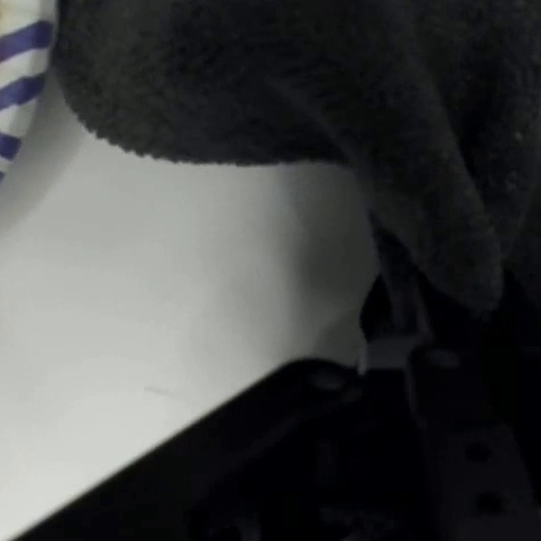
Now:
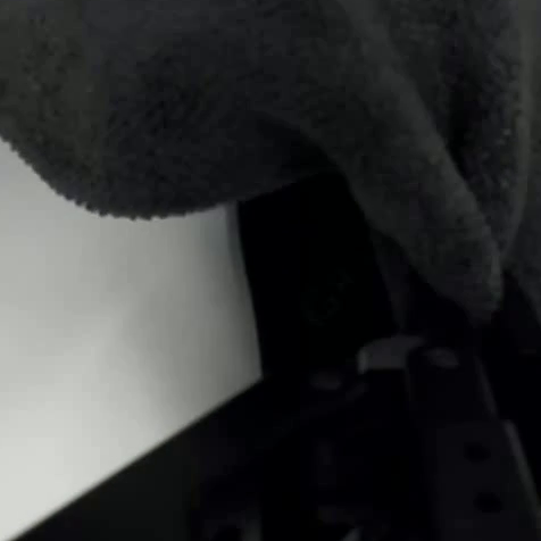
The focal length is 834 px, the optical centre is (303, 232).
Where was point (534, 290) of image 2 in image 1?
moved
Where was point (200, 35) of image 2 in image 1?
moved
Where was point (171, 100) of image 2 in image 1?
moved
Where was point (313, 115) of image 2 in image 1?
moved
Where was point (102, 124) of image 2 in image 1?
moved
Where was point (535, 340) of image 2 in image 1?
on the gripper
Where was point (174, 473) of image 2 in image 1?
on the gripper
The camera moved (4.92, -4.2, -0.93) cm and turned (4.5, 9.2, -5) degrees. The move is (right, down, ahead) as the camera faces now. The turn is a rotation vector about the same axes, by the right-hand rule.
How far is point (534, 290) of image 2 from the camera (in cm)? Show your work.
In image 1: it moved, so can't triangulate
Depth ≈ 15.0 cm
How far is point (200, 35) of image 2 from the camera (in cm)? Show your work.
In image 1: it moved, so can't triangulate
Depth ≈ 14.5 cm
